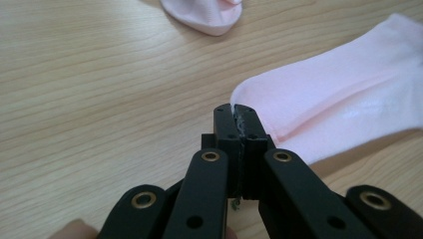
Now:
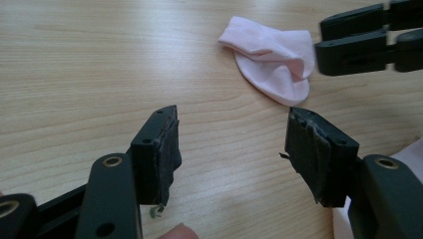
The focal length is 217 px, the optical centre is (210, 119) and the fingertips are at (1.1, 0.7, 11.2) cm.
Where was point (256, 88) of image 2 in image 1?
[179, 21]
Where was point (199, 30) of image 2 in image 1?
out of view
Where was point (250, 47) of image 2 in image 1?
out of view
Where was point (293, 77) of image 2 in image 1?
[223, 3]
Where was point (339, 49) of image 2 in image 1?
out of view
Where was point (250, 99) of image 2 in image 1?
[173, 34]
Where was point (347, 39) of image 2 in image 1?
out of view
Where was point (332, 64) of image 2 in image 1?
out of view
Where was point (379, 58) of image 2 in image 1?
out of view
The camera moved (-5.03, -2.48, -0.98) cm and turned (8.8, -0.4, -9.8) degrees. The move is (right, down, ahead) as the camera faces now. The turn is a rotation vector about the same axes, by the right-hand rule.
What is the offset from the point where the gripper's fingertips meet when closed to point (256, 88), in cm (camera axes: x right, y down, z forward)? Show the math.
Same point in image 1: (179, 21)
Lens distortion: small
Corrected for the turn = (179, 21) rotated by (-8.8, 0.4, 9.8) degrees = (196, 55)
Shift in x = 196 - 256 = -60 px
Pixels from centre = 196 - 210 = -14 px
Depth = (focal length × move right - pixels from centre × move ahead) / shift = (217 × (-5.03) - (-14) × (-0.98)) / (-60) = (-1091.51 - 13.72) / (-60) = -1105.23 / (-60) = 18.4 cm
Right of the camera = (x - centre x) × depth / focal length = (256 - 210) × 18.4 / 217 = 3.9 cm
Down from the camera = (y - centre y) × depth / focal length = (88 - 119) × 18.4 / 217 = -2.6 cm
From the fingertips = (right, down, depth) - fingertips = (3.9, -2.6, 18.4) - (1.1, 0.7, 11.2) = (2.8, -3.3, 7.2) cm
Would closing now pinch that exact spot? no
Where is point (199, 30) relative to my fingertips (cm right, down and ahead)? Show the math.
Same point in image 1: out of view, so can't triangulate
Depth by eye ≈ 22.4 cm
Right of the camera = (x - centre x) × depth / focal length = (199 - 210) × 22.4 / 217 = -1.1 cm
Down from the camera = (y - centre y) × depth / focal length = (30 - 119) × 22.4 / 217 = -9.2 cm
From the fingertips = (right, down, depth) - fingertips = (-1.1, -9.2, 22.4) - (1.1, 0.7, 11.2) = (-2.2, -9.9, 11.2) cm
Would closing now pinch that exact spot? no
